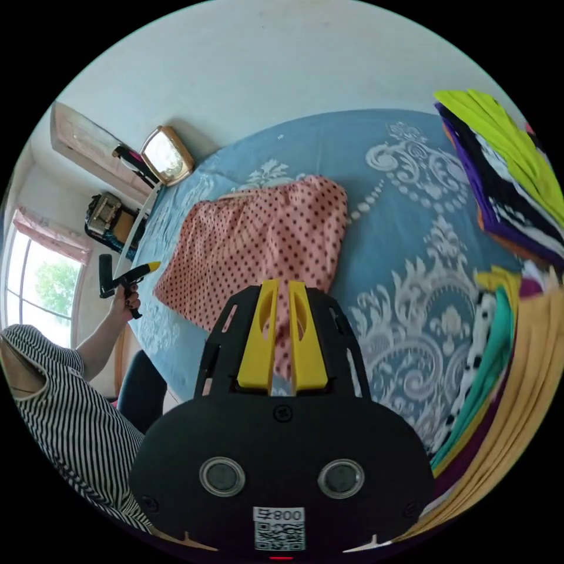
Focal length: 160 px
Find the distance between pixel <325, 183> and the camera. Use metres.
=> 0.283 metres
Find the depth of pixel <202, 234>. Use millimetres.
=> 480 millimetres
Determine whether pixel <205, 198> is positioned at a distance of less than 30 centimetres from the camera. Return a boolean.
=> False
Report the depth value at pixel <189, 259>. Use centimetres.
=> 48.0 centimetres
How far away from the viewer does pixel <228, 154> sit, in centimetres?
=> 62.9 centimetres
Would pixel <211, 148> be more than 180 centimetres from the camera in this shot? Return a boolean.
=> False
